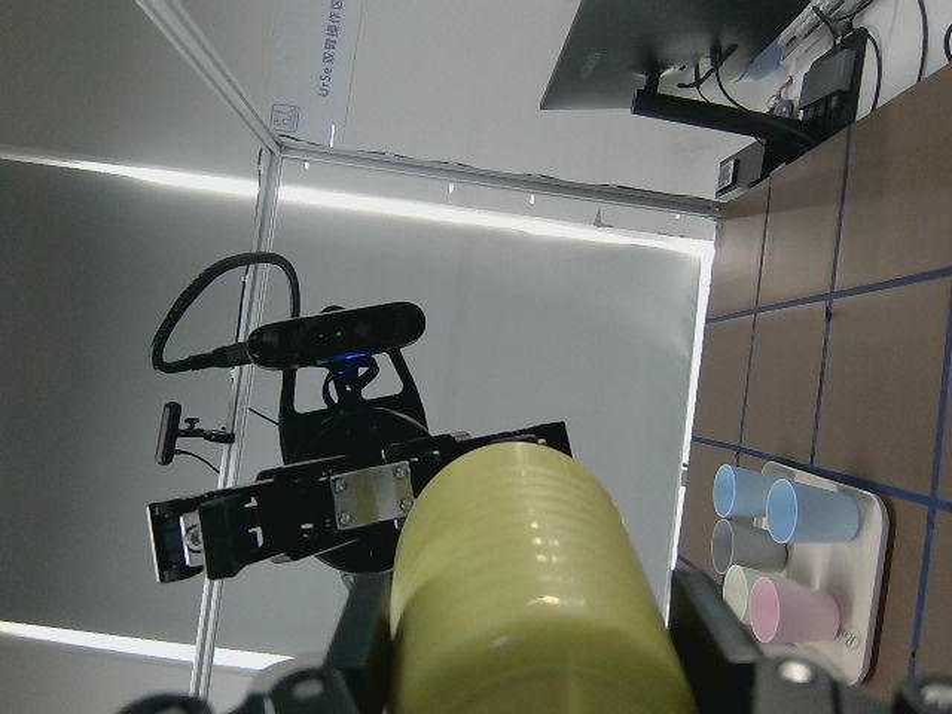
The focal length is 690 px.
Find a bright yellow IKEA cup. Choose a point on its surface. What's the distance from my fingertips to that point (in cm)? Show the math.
Where the fingertips would meet: pixel (531, 611), depth ≈ 16.0 cm
Bright yellow IKEA cup: pixel (524, 610), depth ≈ 11.3 cm
Ahead = object depth − fingertip depth = 11.3 − 16.0 = -4.7 cm
Right of the fingertips ≈ -0.4 cm
Down from the fingertips ≈ -1.7 cm
Total distance = √(ahead² + right² + down²) = √((-4.7)² + (-0.4)² + (-1.7)²) = 5.0 cm
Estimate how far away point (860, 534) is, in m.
0.80
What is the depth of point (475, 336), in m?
2.10
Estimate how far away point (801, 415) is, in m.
0.98
